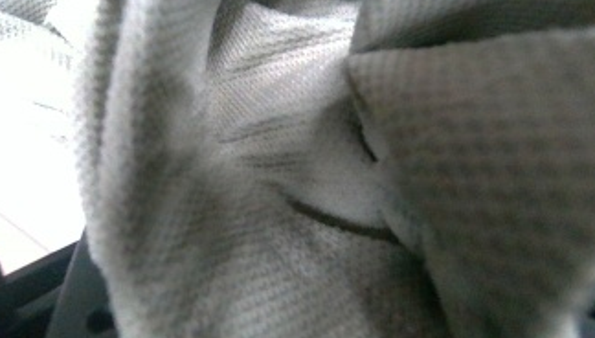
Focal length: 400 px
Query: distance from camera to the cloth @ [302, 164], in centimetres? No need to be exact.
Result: 8 cm
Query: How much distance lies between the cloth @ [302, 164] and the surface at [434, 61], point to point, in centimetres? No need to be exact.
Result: 3 cm
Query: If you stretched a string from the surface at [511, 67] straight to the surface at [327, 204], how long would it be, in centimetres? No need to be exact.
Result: 4 cm
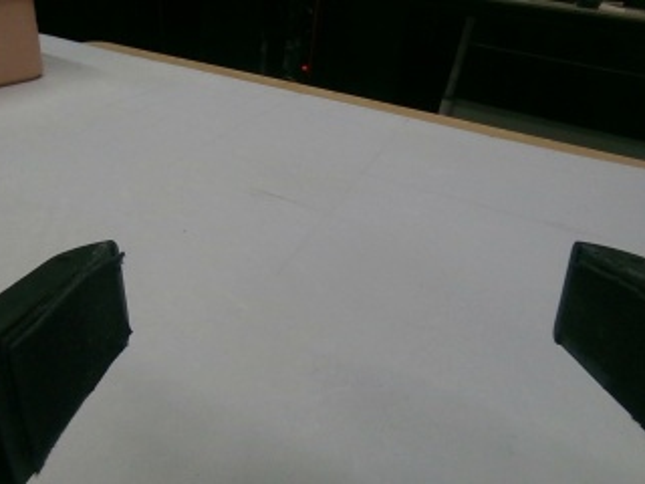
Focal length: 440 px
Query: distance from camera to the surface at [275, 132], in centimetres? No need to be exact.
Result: 36 cm
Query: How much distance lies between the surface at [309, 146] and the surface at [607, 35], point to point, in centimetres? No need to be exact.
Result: 139 cm
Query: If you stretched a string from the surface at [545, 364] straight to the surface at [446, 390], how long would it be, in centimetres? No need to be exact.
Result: 5 cm
